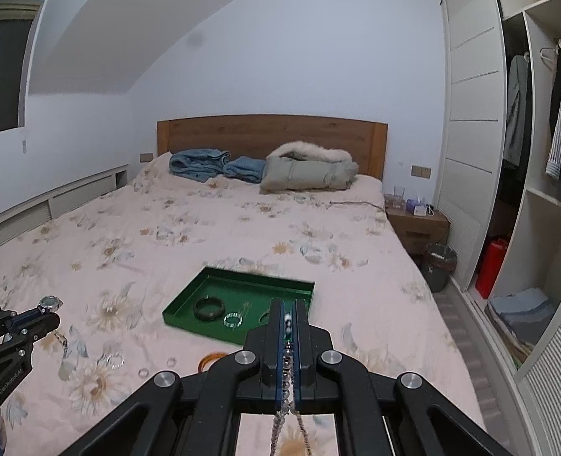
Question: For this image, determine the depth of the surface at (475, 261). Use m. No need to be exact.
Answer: Approximately 1.2 m

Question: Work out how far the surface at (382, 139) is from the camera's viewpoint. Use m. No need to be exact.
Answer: Approximately 1.7 m

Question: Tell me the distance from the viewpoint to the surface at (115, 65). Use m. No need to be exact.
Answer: Approximately 1.5 m

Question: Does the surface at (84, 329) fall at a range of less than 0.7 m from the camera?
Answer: Yes

